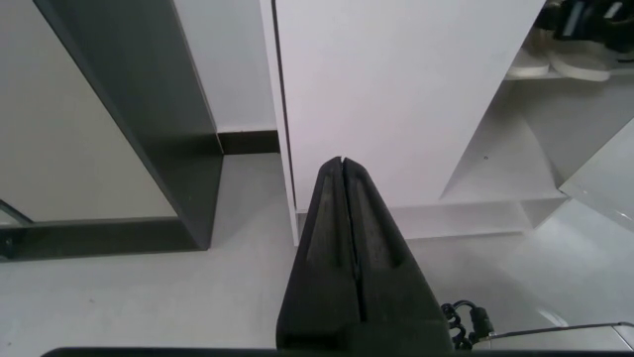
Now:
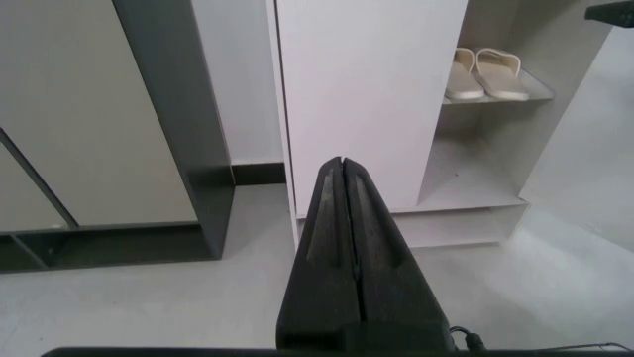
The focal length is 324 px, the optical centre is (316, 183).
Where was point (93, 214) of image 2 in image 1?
[48, 210]
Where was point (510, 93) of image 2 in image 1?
[584, 70]
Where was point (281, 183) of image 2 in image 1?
[277, 154]
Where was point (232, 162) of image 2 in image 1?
[218, 129]
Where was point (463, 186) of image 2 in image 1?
[494, 174]
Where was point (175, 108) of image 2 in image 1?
[132, 85]
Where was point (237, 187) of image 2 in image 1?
[226, 157]
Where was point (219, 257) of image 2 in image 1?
[206, 246]
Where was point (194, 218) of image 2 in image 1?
[171, 213]
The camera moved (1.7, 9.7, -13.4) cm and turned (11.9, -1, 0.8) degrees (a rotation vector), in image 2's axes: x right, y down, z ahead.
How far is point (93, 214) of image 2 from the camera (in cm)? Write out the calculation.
In image 1: (48, 210)
Lens distortion: small
Without the rotation = (48, 210) rotated by (-11.9, 1, -0.8) degrees = (48, 283)
Parallax in y = 283 - 214 = 69 px
Pixels from centre = 283 - 183 = 100 px
Depth = (focal length * move down - pixels from centre * move ahead) / parallax = (324 * 9.7 - 100 * (-13.4)) / 69 = (3142.8 - (-1340)) / 69 = 4482.8 / 69 = 65.0 cm
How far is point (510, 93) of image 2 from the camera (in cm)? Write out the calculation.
In image 1: (584, 70)
Lens distortion: small
Without the rotation = (584, 70) rotated by (-11.9, 1, -0.8) degrees = (579, 137)
Parallax in x = 579 - 510 = 69 px
Pixels from centre = 579 - 316 = 263 px
Depth = (focal length * move right - pixels from centre * move ahead) / parallax = (324 * 1.7 - 263 * (-13.4)) / 69 = (550.8 - (-3524.2)) / 69 = 4075 / 69 = 59.1 cm
